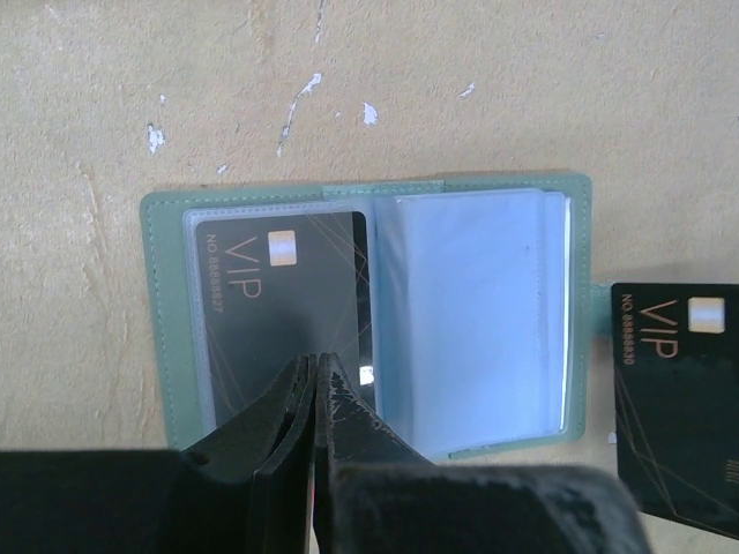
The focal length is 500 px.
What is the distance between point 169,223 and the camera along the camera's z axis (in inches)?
6.09

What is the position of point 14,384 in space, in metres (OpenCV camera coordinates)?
(-0.116, 0.035, 0.154)

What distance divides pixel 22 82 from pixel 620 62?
20.6 centimetres

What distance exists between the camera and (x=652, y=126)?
0.645ft

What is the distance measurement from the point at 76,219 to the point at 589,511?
0.165 meters

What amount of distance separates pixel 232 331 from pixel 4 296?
73 millimetres

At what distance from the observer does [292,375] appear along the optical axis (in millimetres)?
118

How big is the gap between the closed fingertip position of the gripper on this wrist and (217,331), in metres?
0.035

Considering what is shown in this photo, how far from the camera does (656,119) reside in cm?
19.6

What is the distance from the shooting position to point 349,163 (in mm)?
171

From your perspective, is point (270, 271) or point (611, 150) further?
point (611, 150)

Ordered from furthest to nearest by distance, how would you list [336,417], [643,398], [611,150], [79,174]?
[611,150], [643,398], [79,174], [336,417]

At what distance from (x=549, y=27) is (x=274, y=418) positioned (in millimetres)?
169

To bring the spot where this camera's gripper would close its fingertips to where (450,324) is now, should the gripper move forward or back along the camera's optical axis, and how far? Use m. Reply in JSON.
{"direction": "forward", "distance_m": 0.027}

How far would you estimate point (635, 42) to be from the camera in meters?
0.191

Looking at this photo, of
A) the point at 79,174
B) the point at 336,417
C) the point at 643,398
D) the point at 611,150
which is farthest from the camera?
the point at 611,150

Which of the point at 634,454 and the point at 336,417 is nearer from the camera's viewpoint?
the point at 336,417

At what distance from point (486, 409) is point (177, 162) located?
138mm

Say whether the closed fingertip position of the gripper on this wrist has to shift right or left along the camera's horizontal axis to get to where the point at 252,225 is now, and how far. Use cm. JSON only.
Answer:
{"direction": "left", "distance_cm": 2.1}

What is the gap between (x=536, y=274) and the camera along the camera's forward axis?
0.594 ft

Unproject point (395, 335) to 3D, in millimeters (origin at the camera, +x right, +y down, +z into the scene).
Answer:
(9, 20, 170)

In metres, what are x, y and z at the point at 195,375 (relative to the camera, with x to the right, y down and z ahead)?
(-0.059, 0.033, 0.164)

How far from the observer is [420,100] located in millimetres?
174

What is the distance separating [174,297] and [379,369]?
0.072 m

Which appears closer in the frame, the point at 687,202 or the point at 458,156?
the point at 458,156

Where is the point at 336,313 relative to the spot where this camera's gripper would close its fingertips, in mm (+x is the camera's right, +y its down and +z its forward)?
(5, -14, 16)

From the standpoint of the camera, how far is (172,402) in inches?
6.49
